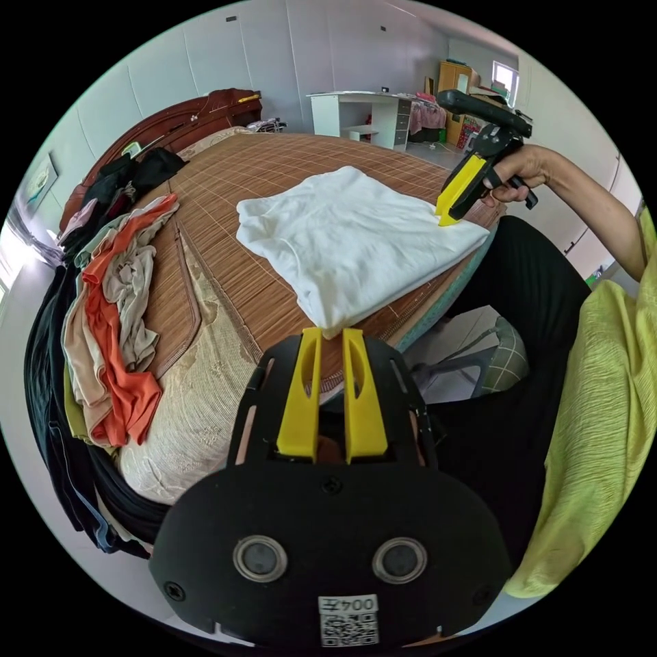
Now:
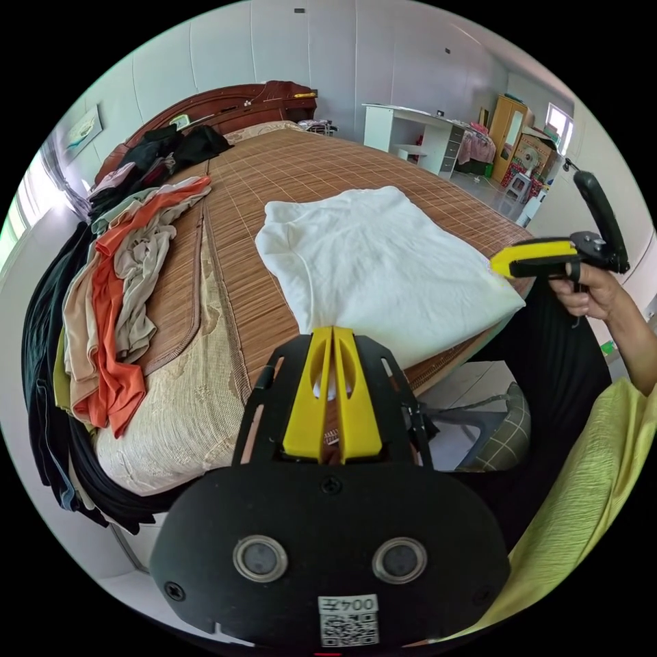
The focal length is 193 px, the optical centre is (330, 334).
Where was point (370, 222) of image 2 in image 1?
[335, 200]
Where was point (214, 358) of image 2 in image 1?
[222, 339]
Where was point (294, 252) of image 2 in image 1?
[274, 237]
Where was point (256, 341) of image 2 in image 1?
[258, 315]
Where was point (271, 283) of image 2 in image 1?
[258, 268]
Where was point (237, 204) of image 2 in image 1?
[209, 212]
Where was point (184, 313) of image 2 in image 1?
[183, 313]
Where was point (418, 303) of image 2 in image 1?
[389, 251]
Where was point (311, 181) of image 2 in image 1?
[273, 177]
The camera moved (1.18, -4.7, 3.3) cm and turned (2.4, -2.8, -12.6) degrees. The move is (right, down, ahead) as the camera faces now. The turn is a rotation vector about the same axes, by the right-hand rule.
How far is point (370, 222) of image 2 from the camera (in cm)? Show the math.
In image 1: (335, 200)
Lens distortion: too large to triangulate
Depth ≈ 35.1 cm
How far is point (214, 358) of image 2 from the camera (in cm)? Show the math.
In image 1: (222, 339)
Lens distortion: too large to triangulate
Depth ≈ 22.9 cm
